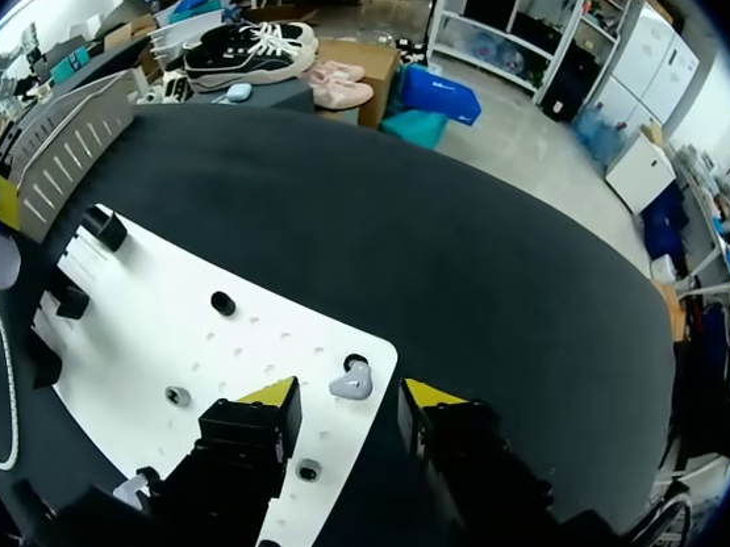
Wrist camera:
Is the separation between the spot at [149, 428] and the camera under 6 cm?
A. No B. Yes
A. No
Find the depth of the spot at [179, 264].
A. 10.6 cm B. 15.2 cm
B. 15.2 cm
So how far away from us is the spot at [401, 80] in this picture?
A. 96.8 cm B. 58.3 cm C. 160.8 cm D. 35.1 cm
A. 96.8 cm
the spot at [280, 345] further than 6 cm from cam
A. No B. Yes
B. Yes
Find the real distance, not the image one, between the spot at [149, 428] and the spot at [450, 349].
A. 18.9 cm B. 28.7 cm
A. 18.9 cm
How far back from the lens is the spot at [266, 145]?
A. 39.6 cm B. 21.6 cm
B. 21.6 cm
